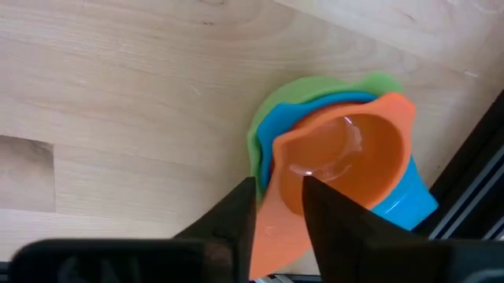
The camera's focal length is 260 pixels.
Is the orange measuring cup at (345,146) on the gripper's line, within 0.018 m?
nope
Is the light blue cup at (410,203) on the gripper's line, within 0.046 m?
nope
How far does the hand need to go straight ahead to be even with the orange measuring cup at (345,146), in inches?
1.1 in
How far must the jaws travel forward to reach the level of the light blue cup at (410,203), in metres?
0.011 m
